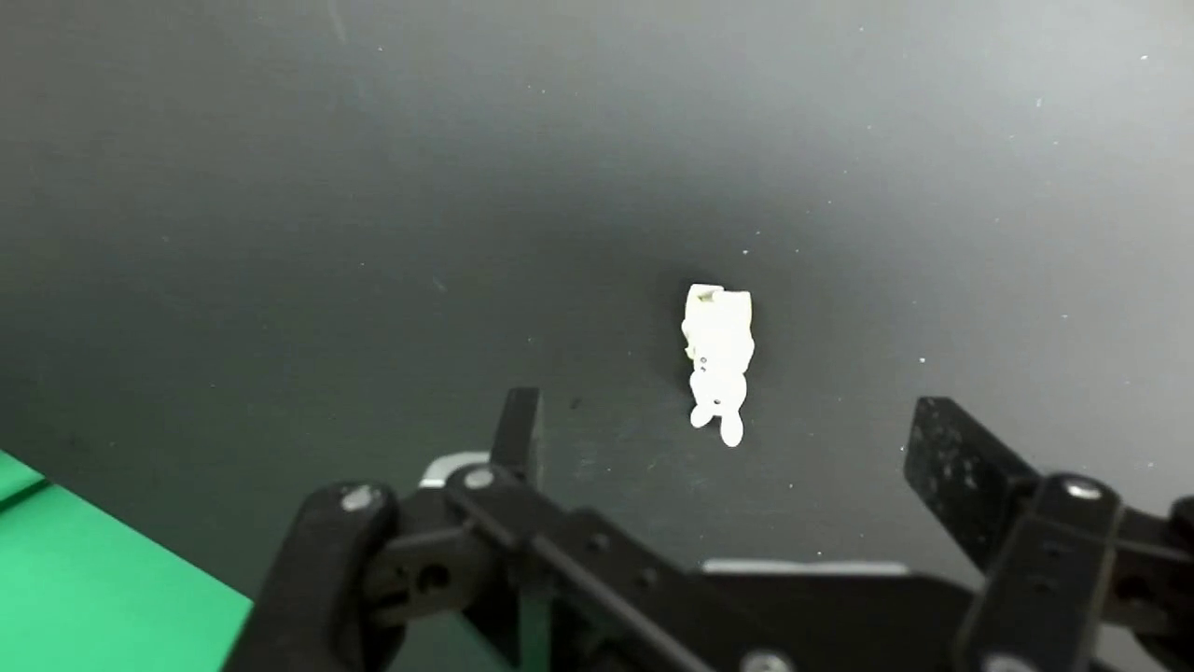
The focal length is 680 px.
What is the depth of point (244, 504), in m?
0.560
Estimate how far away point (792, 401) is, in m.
0.428
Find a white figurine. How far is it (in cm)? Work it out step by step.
Position in the image: (715, 328)
Edge pixels: (717, 286), (717, 415)
Size in pixels = 415 - 286 = 129 px
True size ≈ 7.9 cm
Depth = focal length · true size / size in pixels = 680 · 7.9 / 129 = 41.6 cm
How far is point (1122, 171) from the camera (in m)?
0.345
